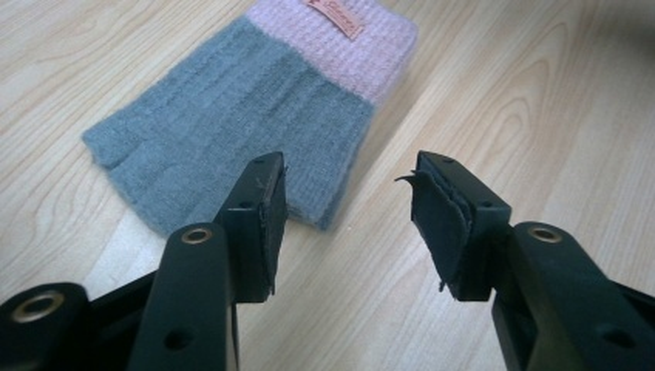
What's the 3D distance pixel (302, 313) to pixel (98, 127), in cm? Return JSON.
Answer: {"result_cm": 13.6}
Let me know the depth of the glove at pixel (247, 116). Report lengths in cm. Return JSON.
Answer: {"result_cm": 16.2}
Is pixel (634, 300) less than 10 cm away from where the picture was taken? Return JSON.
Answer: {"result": true}
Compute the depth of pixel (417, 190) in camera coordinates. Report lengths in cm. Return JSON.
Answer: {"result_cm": 11.1}
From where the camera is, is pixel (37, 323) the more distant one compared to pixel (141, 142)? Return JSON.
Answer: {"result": false}
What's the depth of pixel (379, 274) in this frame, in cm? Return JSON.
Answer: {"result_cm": 15.7}
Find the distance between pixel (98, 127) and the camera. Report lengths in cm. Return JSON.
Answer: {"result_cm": 16.7}
